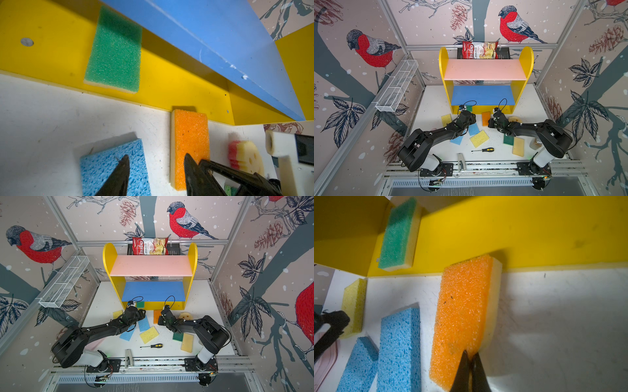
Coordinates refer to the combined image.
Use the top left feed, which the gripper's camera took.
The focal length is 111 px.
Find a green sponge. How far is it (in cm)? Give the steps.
Pixel: (115, 54)
Opposite edges: (92, 44), (140, 55)
Apparent size = sqrt((140 - 92)^2 + (55 - 44)^2) = 49 px
Real size: about 6.7 cm
Depth = focal length * real size / apparent size = 111 * 6.7 / 49 = 15.2 cm
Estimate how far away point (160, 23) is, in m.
0.06
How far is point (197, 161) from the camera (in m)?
0.19
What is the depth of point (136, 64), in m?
0.17
